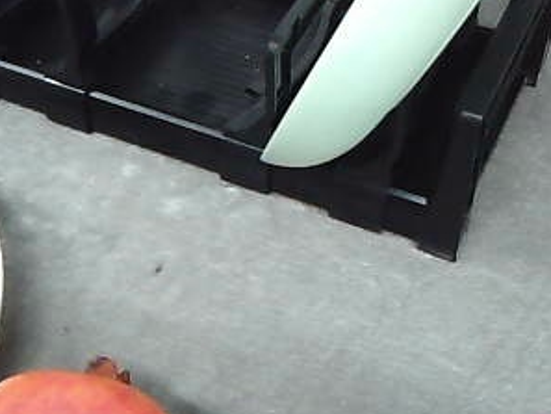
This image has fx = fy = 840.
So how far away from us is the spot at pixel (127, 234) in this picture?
roughly 34.8 cm
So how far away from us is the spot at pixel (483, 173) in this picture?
roughly 35.8 cm
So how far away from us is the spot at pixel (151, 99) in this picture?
roughly 38.8 cm
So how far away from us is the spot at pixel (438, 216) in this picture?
roughly 31.9 cm
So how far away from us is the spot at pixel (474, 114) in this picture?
roughly 27.6 cm
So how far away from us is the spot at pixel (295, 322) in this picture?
roughly 31.8 cm
